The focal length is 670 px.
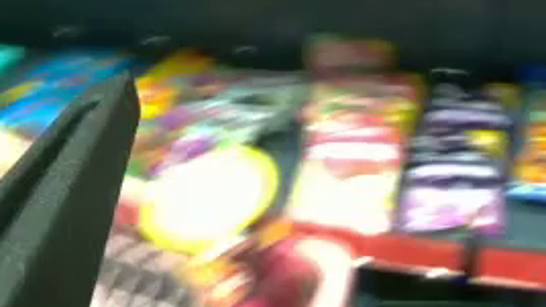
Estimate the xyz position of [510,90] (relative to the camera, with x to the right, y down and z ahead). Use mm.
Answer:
(317, -83, 838)

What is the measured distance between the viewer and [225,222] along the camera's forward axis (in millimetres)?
385

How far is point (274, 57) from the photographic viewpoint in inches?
38.15

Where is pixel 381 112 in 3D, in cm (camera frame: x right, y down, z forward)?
(13.9, -5.1, 81.1)

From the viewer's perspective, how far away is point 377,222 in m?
0.731

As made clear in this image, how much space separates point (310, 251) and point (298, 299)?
1.45 inches

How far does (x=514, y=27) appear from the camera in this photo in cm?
82.8

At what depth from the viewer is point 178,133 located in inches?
32.95

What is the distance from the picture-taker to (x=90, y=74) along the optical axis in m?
0.950

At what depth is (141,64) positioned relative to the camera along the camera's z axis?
0.971 meters

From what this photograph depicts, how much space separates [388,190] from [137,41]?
1.561 feet

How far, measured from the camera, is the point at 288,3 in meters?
0.896

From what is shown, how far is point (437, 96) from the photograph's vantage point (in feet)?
2.820

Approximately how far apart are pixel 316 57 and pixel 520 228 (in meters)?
0.390

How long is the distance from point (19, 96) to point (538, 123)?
67.7 cm

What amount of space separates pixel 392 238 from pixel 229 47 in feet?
1.345

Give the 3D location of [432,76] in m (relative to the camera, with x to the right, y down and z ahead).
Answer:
(0.229, -0.109, 0.908)

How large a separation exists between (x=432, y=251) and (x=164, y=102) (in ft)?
1.312
